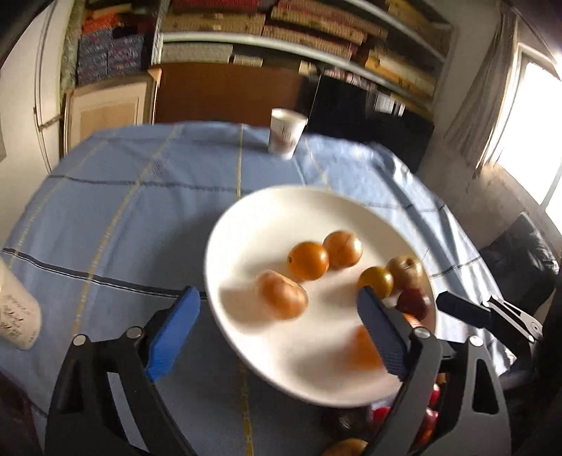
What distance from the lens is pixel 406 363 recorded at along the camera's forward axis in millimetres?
61

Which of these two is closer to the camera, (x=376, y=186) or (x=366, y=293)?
(x=366, y=293)

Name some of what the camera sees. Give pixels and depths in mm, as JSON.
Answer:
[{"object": "paper cup", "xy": [286, 133], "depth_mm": 380}, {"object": "tan fruit", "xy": [282, 294], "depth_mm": 154}, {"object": "white plate", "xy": [246, 223], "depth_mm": 226}]

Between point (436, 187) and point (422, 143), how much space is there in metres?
0.346

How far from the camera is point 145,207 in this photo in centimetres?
24.0

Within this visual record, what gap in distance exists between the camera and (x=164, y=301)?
16.8 cm

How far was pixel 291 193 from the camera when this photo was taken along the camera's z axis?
271 millimetres

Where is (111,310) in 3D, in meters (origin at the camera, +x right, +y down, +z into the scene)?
(-0.151, 0.072, 0.143)

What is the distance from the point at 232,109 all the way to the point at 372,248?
109.6cm

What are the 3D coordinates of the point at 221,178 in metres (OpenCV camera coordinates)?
(-0.087, -0.082, 0.320)

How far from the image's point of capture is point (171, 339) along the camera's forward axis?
0.082 meters

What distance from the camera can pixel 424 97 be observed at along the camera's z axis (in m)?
1.075

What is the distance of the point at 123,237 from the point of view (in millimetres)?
201

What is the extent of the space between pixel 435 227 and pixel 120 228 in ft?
1.823

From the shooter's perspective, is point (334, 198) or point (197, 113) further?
point (197, 113)

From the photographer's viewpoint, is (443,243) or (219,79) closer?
(443,243)

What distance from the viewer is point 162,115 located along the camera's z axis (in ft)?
3.091

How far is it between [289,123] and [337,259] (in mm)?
275
